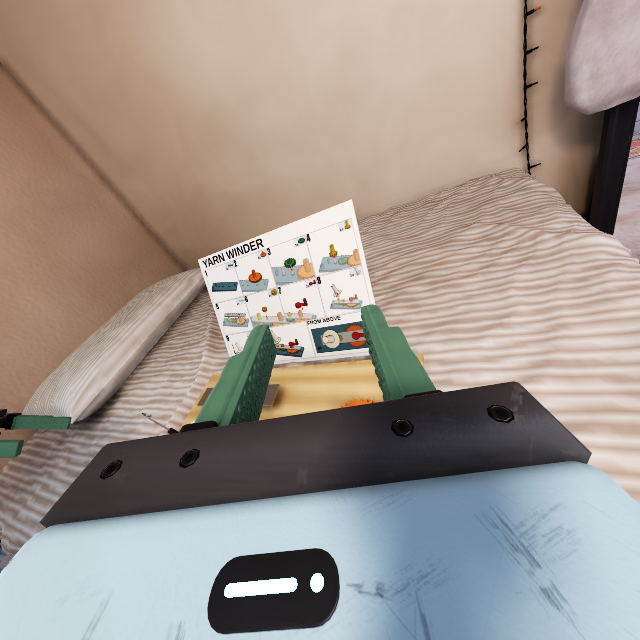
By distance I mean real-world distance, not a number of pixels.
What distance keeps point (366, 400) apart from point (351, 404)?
0.090ft

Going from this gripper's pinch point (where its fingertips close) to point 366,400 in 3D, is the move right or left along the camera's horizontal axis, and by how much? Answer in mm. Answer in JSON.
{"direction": "right", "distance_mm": 82}

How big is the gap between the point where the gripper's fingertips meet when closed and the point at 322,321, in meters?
0.393

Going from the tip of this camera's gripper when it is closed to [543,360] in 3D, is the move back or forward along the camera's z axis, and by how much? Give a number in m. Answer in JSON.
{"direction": "forward", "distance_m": 0.221}

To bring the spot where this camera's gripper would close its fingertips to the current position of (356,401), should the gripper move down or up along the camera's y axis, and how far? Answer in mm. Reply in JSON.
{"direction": "down", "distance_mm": 137}

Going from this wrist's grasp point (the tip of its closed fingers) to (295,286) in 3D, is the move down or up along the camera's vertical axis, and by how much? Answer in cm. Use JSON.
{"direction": "up", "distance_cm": 7.9}

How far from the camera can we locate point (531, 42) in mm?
743

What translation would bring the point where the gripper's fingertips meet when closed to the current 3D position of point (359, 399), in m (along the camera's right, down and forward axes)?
(0.073, 0.137, 0.301)

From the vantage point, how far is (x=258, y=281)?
1.926 feet

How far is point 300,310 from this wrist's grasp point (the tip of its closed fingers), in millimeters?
412

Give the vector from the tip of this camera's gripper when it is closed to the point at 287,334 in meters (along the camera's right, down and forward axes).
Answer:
(-0.074, 0.028, 0.439)

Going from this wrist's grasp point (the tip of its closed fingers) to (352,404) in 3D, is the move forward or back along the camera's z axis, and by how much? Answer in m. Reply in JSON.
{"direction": "forward", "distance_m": 0.288}

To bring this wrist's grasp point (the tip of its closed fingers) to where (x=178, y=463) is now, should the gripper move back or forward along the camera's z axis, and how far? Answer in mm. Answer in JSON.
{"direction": "back", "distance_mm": 93}

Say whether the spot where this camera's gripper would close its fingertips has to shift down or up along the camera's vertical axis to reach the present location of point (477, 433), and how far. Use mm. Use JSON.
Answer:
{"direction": "down", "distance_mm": 17}

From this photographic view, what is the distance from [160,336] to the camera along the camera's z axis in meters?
1.063

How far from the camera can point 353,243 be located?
18.78 inches

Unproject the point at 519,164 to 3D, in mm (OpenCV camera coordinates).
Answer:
(746, -581, 944)

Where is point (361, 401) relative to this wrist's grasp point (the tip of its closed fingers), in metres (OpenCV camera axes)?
(0.074, 0.135, 0.285)

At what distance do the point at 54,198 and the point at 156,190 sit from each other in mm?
422
